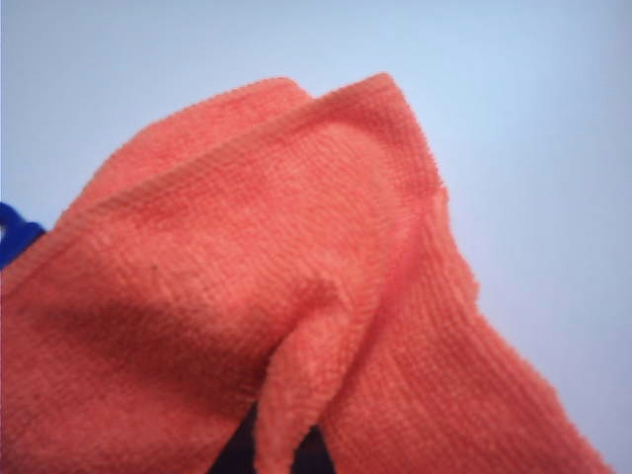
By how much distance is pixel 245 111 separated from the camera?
12.2cm

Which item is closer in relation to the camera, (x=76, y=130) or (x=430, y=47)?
(x=76, y=130)

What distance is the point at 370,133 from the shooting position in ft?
0.413

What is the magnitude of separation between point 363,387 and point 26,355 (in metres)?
0.070

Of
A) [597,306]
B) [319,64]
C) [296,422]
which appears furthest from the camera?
[319,64]

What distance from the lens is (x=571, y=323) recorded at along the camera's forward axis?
0.463ft

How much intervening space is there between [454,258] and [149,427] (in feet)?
0.261

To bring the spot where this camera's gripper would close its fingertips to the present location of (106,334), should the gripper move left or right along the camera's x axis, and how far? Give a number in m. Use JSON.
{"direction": "left", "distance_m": 0.035}

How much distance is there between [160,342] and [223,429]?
2.3 centimetres

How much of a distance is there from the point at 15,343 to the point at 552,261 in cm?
15.1

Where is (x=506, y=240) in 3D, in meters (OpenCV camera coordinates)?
(0.061, 0.001, 0.150)

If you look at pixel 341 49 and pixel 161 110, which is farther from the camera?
pixel 341 49

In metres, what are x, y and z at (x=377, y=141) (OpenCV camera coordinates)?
(0.015, -0.027, 0.126)

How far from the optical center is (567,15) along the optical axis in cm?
20.0

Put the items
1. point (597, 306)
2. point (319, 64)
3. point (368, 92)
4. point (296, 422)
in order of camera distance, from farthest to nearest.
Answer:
point (319, 64) > point (597, 306) > point (368, 92) > point (296, 422)

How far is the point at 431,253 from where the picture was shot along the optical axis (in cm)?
11.4

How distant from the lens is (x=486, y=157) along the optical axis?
16.3cm

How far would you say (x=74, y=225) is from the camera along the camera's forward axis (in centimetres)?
9.1

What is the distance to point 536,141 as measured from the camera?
0.170 metres

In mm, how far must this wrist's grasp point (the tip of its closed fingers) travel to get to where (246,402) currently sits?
8

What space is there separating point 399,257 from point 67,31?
13.6 cm

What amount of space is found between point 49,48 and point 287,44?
80 mm

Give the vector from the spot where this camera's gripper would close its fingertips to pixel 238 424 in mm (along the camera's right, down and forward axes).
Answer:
(-9, 1, 0)

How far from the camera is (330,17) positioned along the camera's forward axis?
17.6 cm

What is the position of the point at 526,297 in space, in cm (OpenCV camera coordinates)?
(6.4, 1.9, 14.2)

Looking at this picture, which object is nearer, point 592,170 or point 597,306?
point 597,306
